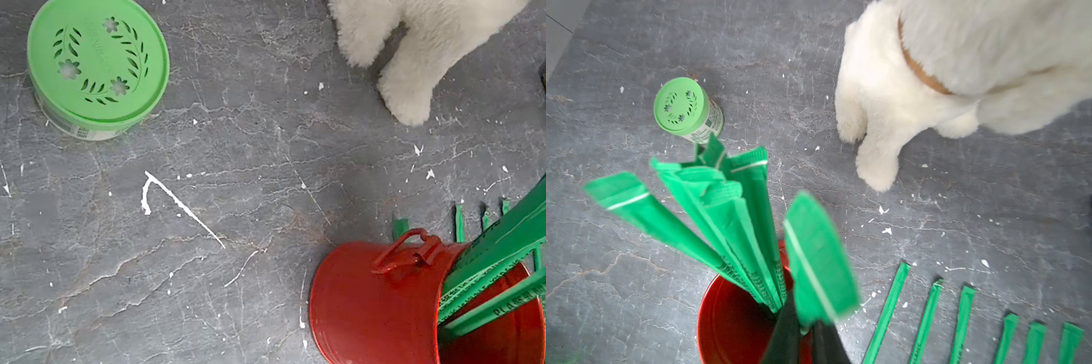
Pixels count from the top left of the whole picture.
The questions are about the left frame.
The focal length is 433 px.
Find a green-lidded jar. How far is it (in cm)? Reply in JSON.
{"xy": [96, 58], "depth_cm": 21.6}
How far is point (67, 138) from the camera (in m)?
0.25
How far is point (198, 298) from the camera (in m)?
0.27
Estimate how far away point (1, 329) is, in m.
0.22
